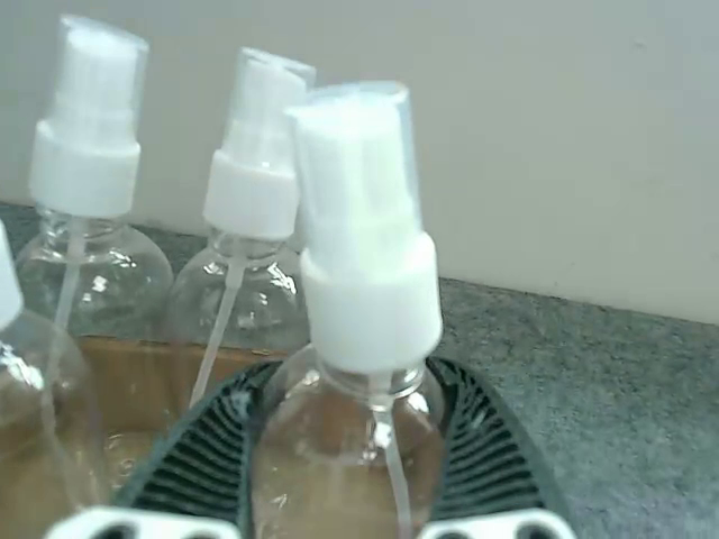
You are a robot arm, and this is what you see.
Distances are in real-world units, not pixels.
the spot at pixel (169, 198) to the spot at pixel (57, 191) dist: 249 millimetres
nearest pick (the spot at pixel (97, 298), the spot at pixel (656, 200)): The spot at pixel (97, 298)
the spot at pixel (57, 191) depth: 126 millimetres
